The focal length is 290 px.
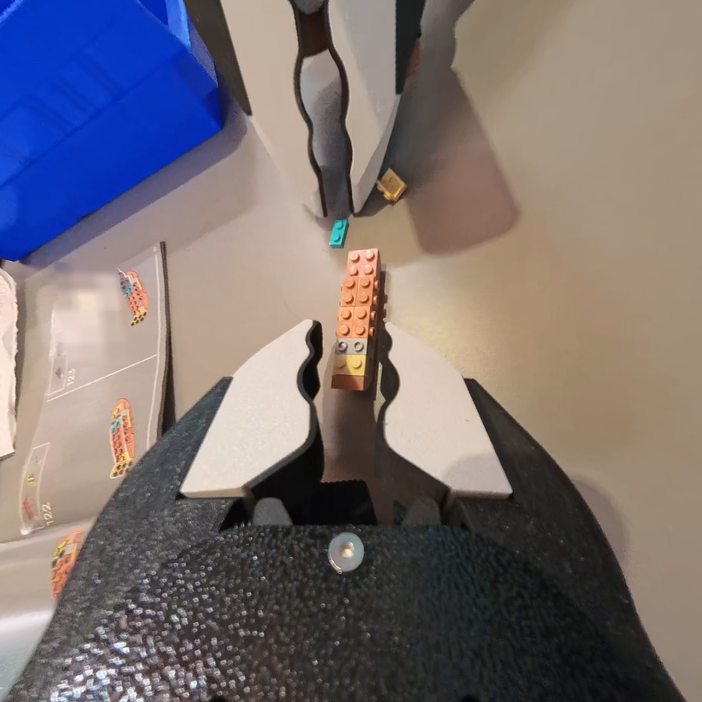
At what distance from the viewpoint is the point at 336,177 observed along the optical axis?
0.186 metres

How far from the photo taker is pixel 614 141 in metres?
0.136

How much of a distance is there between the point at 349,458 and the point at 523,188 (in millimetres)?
158

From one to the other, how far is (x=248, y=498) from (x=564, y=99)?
221 millimetres

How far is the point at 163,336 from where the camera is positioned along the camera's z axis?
200 mm

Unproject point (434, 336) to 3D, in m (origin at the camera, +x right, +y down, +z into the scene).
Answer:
(0.040, -0.007, 0.143)

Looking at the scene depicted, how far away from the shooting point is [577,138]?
14.1 cm

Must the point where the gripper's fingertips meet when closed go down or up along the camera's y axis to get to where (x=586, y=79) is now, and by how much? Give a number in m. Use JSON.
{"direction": "up", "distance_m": 0.124}

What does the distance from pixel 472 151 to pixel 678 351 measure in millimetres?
131

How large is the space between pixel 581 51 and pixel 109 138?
303mm

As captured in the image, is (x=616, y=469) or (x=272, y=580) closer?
(x=272, y=580)

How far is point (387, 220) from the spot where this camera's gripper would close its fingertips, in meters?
0.071

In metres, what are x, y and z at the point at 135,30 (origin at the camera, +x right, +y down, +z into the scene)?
(-0.123, -0.183, 0.168)

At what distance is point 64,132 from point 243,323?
0.190 metres

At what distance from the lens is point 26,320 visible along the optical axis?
26.9 centimetres

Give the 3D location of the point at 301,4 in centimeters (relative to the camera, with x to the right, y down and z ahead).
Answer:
(-2.3, -15.9, 13.5)

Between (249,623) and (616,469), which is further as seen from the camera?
(616,469)

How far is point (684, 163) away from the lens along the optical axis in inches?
4.89

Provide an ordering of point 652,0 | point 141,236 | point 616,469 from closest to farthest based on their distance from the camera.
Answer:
point 616,469, point 652,0, point 141,236

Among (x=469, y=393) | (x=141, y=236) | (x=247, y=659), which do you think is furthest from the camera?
(x=141, y=236)

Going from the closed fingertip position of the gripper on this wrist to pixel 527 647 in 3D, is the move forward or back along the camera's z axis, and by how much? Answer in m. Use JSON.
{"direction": "back", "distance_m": 0.103}

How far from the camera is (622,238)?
0.126 m

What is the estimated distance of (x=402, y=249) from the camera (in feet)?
0.524

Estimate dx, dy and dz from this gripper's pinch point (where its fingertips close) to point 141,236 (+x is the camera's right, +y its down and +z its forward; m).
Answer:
(-0.170, -0.083, 0.098)

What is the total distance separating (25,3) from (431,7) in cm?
22.5

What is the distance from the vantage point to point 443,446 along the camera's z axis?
7.1 cm

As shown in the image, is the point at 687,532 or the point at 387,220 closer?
the point at 687,532
